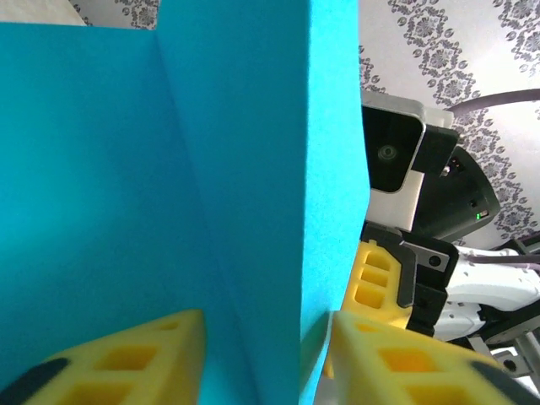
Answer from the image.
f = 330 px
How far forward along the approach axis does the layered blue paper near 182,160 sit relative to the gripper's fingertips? about 36 mm
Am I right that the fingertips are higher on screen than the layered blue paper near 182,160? no
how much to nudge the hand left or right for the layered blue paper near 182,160 28 mm left
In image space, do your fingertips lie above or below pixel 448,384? above
